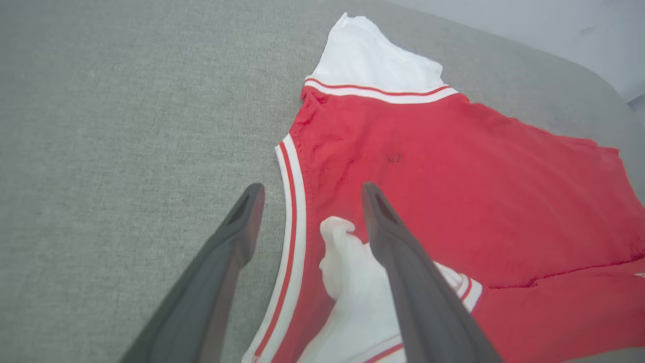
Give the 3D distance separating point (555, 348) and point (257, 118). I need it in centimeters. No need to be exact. 30 cm
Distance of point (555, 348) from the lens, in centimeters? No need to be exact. 18 cm
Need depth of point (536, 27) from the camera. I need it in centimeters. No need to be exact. 59 cm
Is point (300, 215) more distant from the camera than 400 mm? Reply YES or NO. NO
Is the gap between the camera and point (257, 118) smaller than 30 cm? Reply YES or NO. YES
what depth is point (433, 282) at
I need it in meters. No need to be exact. 0.06 m
